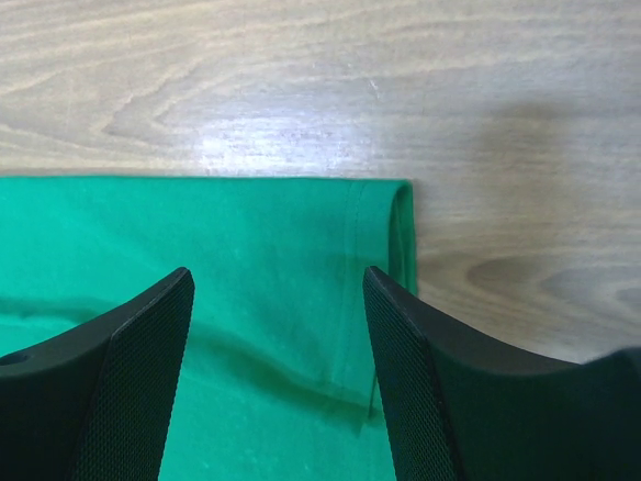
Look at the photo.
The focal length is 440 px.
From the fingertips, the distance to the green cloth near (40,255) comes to 212mm.
